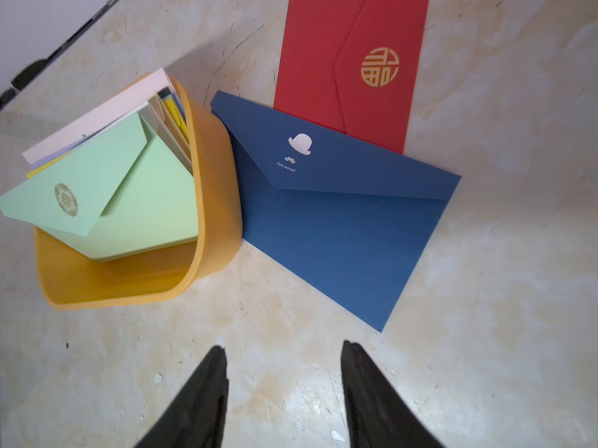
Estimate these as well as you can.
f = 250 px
Which way should you move, and how far in each direction, so you point directly at the red envelope near (351, 42), in inches? Round it. Reply in plain English. -> I'd say 2 inches right and 4 inches up.
Which way should you move, and how far in each direction, so you point directly at the light green envelope near (112, 199), in inches? Round it. Reply in plain English. -> I'd say 6 inches left and 0 inches up.
what's the forward distance to the light green envelope near (112, 199) from the fingertips along the approach axis
Report lengths in inches. Round it. Reply in plain English. -> That'd be 5 inches.
Relative to the gripper, where exactly is the navy envelope near (342, 209): left/right, above/below, ahead/behind, in inches? Round it. Reply in plain English. -> The move is 2 inches right, 0 inches up and 4 inches forward.
Determine the axial distance between the fingertips and the red envelope near (351, 42). Report lengths in inches. Round it. Reply in plain English. -> Still 7 inches.
